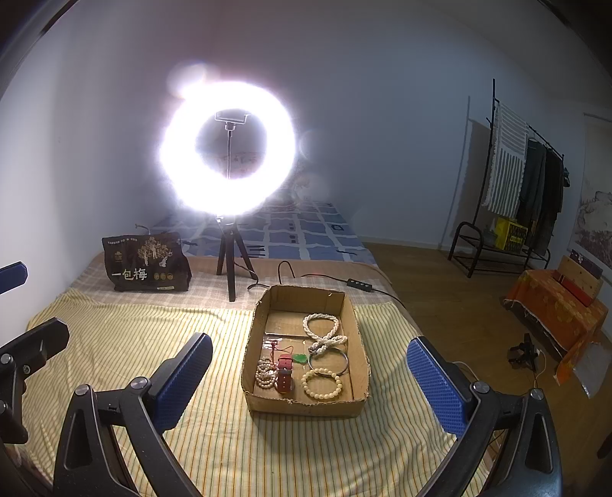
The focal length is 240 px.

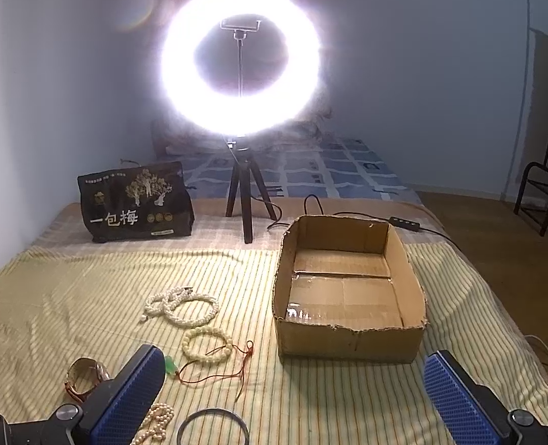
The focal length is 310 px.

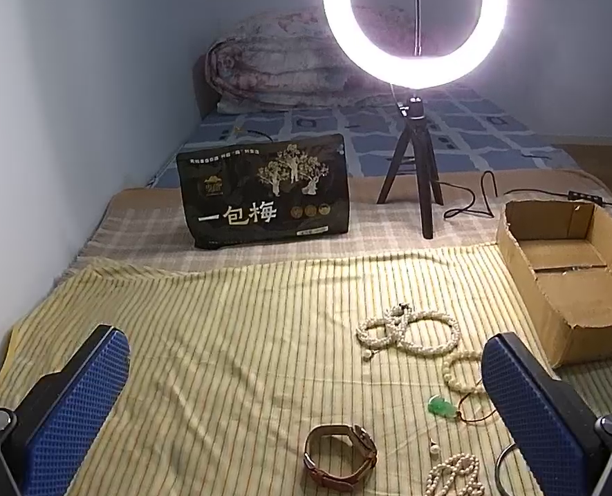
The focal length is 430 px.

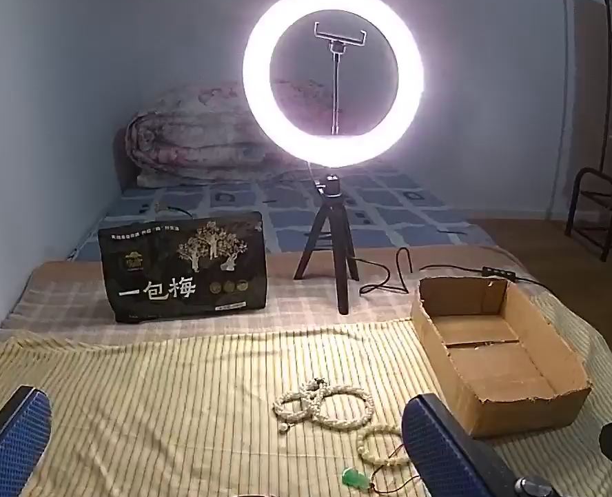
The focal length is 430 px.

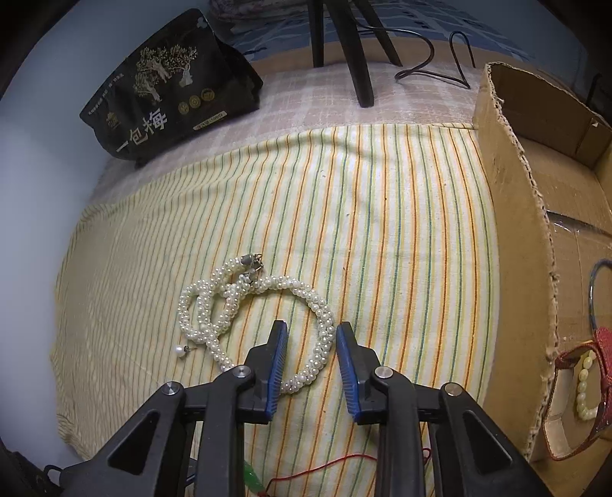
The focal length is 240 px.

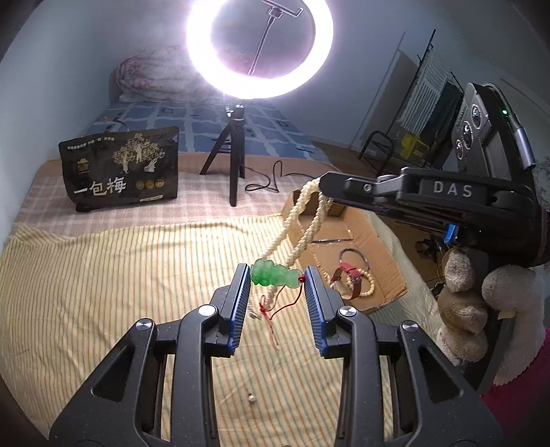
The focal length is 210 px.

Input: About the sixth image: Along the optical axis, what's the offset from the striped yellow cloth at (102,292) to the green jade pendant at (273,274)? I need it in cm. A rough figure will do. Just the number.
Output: -9
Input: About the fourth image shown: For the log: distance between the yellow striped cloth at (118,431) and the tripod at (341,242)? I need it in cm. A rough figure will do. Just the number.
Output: 41
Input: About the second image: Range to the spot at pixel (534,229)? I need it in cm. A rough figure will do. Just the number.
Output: 142
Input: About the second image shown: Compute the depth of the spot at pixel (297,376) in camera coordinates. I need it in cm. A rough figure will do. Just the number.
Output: 31
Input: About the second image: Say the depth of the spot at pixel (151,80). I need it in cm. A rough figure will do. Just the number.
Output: 124
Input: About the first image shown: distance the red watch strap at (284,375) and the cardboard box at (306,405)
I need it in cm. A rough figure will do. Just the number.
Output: 6
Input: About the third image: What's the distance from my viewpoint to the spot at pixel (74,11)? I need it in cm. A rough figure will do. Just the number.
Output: 55
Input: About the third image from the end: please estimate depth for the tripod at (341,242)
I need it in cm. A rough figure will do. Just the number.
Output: 65
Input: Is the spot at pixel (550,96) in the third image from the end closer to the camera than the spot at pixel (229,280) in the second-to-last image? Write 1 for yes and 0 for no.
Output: 0
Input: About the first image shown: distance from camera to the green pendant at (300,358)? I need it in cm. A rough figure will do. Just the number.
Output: 38
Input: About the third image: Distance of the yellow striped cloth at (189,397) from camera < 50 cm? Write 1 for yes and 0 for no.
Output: 1
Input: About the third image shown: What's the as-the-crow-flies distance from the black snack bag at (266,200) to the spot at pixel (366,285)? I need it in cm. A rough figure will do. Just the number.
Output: 19
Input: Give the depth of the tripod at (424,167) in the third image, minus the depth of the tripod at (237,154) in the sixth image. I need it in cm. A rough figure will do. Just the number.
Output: 20
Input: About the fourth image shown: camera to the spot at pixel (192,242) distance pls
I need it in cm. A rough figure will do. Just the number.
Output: 58
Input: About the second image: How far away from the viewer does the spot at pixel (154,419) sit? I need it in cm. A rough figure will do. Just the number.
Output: 26
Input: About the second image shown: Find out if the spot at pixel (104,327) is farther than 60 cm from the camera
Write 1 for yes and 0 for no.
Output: 0
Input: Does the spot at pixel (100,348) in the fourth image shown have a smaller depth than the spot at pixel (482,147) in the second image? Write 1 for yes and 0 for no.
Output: 1
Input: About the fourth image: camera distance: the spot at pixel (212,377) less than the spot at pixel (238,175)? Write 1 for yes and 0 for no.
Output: 1
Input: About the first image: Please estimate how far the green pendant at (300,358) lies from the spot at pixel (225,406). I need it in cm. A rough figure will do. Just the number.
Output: 15
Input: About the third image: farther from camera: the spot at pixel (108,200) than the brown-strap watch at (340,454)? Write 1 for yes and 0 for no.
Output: 1
